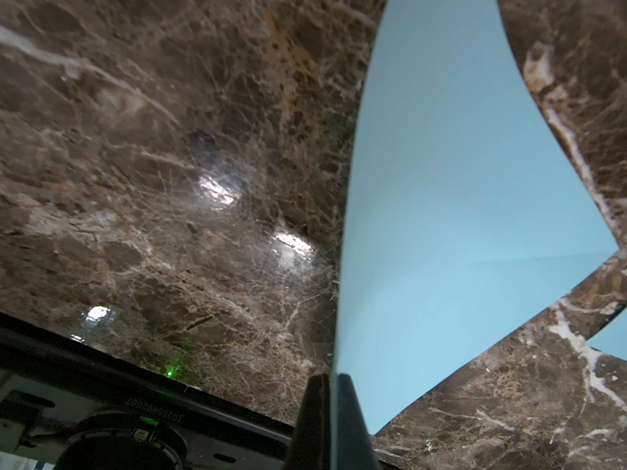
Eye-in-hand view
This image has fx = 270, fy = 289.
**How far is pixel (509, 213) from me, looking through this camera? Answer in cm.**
about 12.8 centimeters

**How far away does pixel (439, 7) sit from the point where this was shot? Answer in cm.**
about 9.5 centimeters

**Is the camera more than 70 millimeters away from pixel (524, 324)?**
yep

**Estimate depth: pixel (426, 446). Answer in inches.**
about 8.3 inches

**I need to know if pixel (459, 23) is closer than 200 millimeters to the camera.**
yep

